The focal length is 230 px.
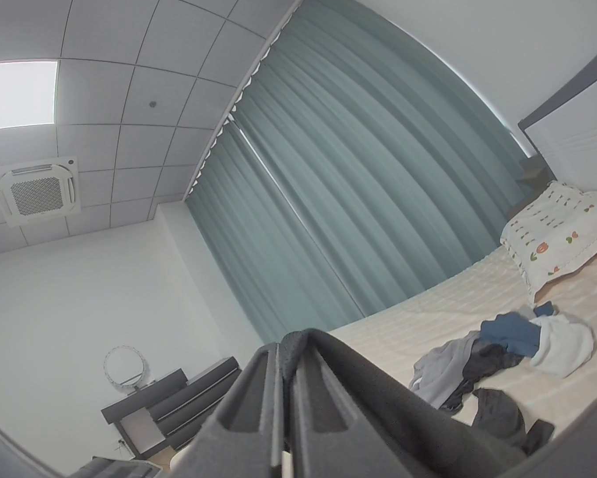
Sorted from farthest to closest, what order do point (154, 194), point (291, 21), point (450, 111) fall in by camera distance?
point (154, 194) → point (291, 21) → point (450, 111)

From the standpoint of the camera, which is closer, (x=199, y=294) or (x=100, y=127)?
(x=100, y=127)

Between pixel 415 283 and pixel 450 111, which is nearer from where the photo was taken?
pixel 450 111

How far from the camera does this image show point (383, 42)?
131.4 centimetres

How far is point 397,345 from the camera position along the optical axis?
95.4 centimetres

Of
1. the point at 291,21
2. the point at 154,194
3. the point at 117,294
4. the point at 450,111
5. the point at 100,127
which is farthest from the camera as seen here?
the point at 154,194

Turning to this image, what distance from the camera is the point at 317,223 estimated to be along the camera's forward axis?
2.047m

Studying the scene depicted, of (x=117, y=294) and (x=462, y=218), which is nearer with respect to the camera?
(x=462, y=218)

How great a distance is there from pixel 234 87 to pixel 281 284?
221.9cm

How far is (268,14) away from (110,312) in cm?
369.4

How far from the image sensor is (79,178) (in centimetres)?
170.2

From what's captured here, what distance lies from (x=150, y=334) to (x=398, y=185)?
123.86 inches

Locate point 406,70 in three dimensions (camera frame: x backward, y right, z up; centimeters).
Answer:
(-130.7, 79.6, 117.7)

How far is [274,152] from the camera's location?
2133 millimetres

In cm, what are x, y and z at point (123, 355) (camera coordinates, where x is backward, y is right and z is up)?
(-209.0, -203.8, -142.3)

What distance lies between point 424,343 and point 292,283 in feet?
5.470

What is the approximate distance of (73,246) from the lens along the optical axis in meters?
2.223

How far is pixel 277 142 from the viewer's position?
207.9cm

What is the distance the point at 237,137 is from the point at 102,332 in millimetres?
2830

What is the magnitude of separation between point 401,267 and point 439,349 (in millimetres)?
1205

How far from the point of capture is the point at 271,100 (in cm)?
200.1

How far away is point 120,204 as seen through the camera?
245.6cm

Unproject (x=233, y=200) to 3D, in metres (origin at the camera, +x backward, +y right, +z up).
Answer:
(-2.639, -0.776, 0.456)
